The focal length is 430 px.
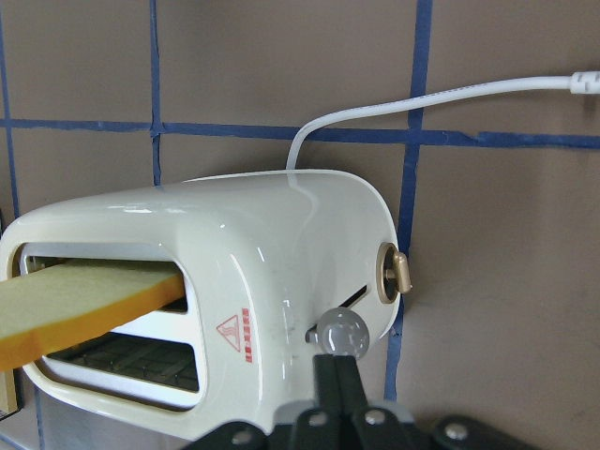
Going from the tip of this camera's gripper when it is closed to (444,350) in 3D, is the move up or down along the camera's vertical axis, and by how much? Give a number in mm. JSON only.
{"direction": "down", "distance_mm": 33}

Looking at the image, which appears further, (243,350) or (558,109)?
(558,109)

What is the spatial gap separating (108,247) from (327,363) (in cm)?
13.7

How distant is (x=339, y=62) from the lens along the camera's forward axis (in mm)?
313

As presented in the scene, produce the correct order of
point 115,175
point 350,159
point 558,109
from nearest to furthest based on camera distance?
point 558,109
point 350,159
point 115,175

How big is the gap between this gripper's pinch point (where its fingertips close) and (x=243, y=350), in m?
0.048

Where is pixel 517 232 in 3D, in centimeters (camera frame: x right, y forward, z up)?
(13.5, 27.7, -0.6)

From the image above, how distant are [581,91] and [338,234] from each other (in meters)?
0.157

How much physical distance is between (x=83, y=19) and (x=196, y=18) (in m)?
0.145

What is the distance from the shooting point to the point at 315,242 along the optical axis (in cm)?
21.0

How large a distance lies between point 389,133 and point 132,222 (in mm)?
183

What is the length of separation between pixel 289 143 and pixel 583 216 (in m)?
0.207

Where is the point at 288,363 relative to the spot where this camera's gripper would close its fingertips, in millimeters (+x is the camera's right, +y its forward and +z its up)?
(-18, 24, 0)

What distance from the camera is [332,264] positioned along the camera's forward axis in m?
0.217

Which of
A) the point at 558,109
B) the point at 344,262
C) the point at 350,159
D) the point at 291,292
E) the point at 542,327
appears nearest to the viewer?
the point at 291,292

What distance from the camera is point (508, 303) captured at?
28.7 cm

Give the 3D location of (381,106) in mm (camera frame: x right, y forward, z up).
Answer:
(52, 299, 80)

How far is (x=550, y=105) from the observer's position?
257 mm

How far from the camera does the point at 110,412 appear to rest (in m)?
0.244

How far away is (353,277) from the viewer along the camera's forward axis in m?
0.234

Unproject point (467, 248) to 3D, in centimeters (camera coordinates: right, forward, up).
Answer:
(10.9, 29.3, -1.8)

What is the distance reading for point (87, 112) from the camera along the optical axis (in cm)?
44.7

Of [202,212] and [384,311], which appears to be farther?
[384,311]

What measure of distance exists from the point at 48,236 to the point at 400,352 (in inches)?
9.86

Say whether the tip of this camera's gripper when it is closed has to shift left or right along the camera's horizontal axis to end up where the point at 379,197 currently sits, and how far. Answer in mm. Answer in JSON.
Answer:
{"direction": "right", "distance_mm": 40}

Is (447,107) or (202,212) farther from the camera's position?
(447,107)

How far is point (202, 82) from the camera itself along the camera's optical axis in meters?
0.373
